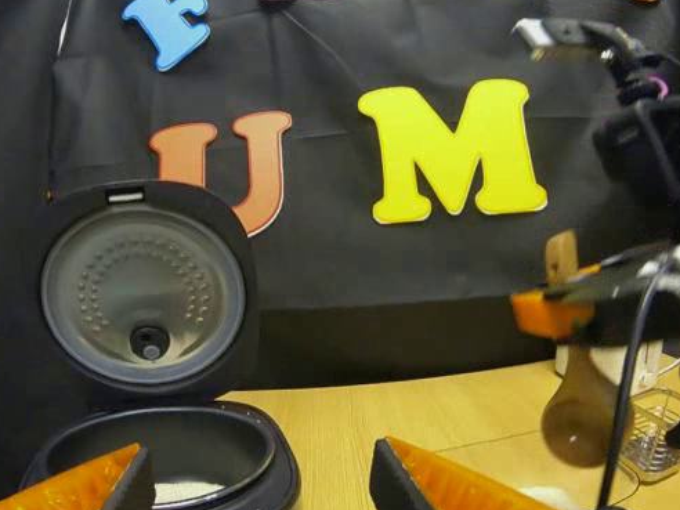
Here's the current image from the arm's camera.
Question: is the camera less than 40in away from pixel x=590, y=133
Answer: yes

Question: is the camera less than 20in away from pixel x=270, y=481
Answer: yes

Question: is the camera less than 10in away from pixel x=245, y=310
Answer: no

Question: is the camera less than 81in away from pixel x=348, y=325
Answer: yes

